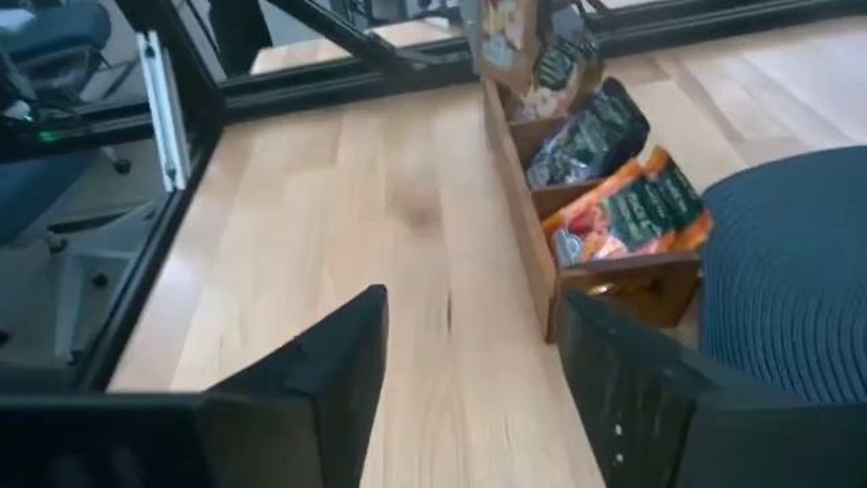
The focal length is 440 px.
Prompt: Pulling the dark green-black sachet at (587, 136) toward the side edge of the photo it's closest to: right or left?
Response: right

Prompt: If a level laser beam moves downward across the image from its top, which of the orange-red sachet at (626, 216) or the dark green-black sachet at (587, 136) does it cross first?
Response: the dark green-black sachet

